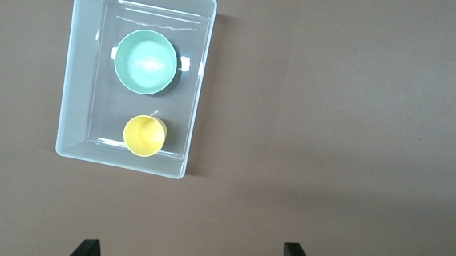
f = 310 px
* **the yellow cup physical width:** 8.4 cm
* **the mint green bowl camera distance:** 63.6 cm
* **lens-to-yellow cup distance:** 61.2 cm
